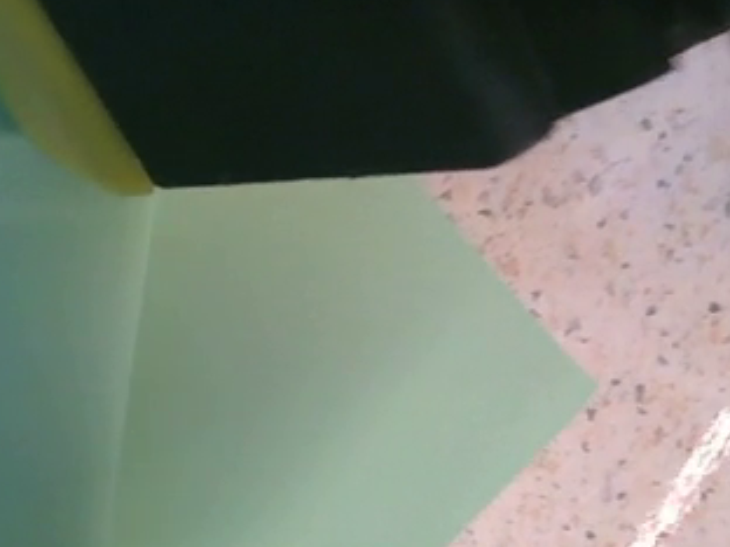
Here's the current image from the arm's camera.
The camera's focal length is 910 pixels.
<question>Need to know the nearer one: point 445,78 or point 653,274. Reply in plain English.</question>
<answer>point 445,78</answer>
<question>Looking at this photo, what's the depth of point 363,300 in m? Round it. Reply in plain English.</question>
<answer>Point 363,300 sits about 0.14 m away.</answer>
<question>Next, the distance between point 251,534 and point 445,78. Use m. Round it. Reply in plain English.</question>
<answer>Estimated: 0.09 m.</answer>
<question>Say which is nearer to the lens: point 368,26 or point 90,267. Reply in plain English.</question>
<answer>Point 368,26 is nearer the lens.</answer>
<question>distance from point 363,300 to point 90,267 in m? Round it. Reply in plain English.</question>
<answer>0.04 m</answer>
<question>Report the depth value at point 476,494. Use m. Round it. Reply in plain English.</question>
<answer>0.15 m.</answer>
